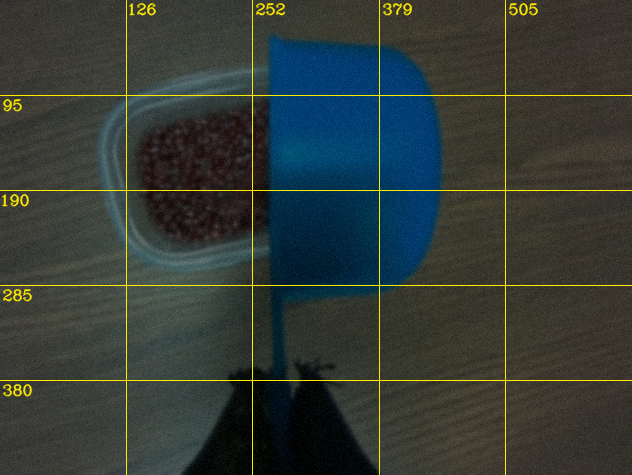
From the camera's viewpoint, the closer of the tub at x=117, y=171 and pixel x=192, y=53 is the tub at x=117, y=171.
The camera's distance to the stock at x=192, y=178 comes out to 30.2 centimeters.
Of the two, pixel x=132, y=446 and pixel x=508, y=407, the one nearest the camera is pixel x=132, y=446.
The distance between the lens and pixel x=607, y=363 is 41.0 centimeters.
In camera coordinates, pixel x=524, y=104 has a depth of 38.6 centimeters.
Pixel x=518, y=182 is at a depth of 38.7 centimeters.
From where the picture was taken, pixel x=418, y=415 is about 37.6 centimeters away.
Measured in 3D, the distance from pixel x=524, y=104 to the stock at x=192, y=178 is 29.6 centimeters.
